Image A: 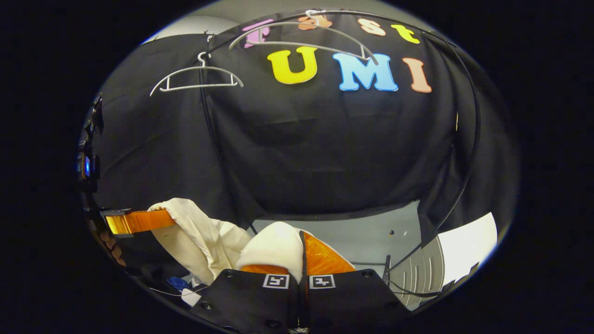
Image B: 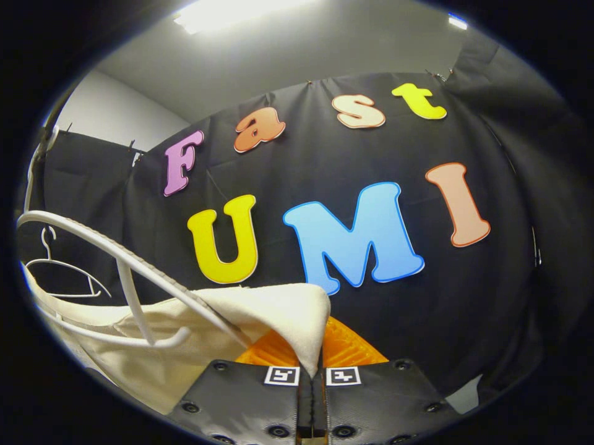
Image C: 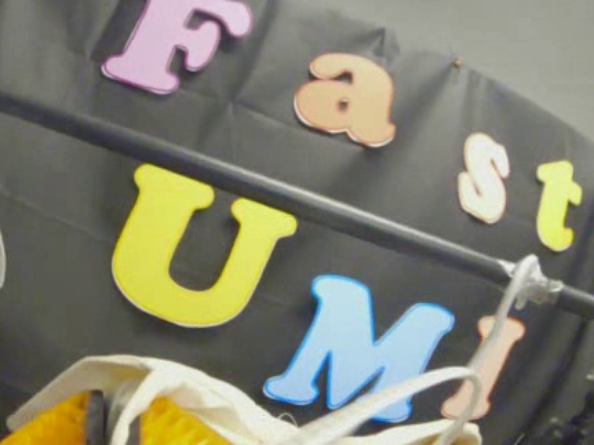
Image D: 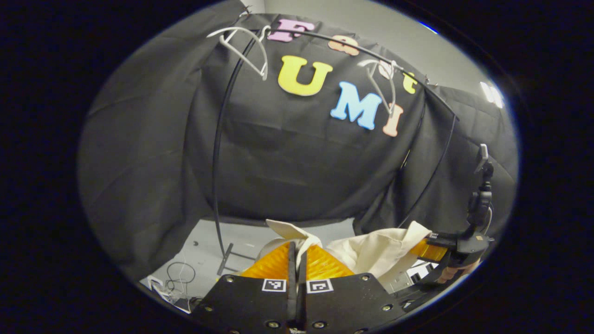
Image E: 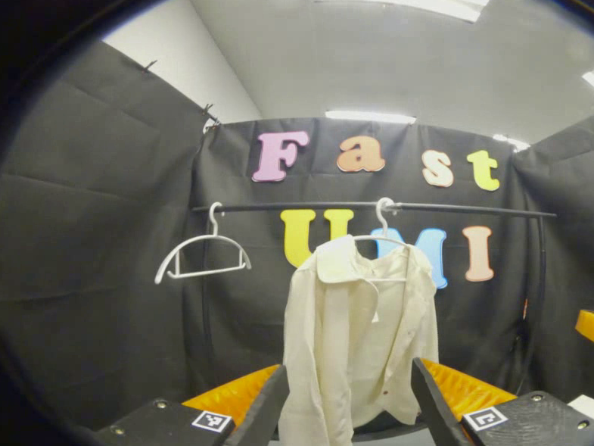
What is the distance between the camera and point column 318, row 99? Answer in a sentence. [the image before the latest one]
Point column 318, row 99 is at a depth of 83.0 cm.
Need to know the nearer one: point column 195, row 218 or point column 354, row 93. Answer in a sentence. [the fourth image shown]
Depth-wise, of point column 195, row 218 and point column 354, row 93, the nearer is point column 354, row 93.
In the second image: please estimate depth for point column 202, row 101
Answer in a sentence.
The distance from the camera to point column 202, row 101 comes out to 145.2 cm.
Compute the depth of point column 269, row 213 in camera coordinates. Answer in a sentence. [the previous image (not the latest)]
Relative to the camera, point column 269, row 213 sits at a depth of 127.8 cm.
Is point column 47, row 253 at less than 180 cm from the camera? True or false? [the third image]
true
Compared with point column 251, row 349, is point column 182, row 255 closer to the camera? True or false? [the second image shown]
false
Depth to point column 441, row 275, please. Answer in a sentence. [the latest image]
Point column 441, row 275 appears at a camera distance of 92.1 cm.
